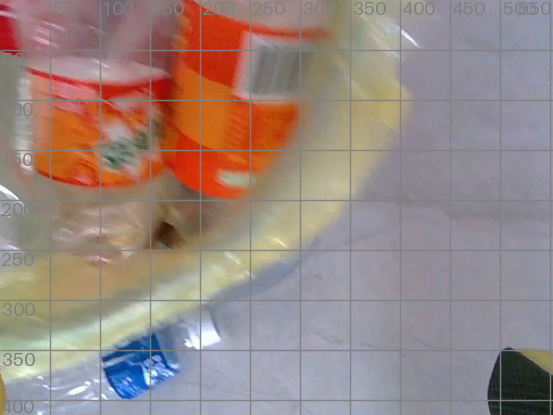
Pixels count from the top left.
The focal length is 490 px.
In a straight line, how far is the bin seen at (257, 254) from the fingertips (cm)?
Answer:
The fingertips are 5.5 centimetres from the bin seen at (257, 254).
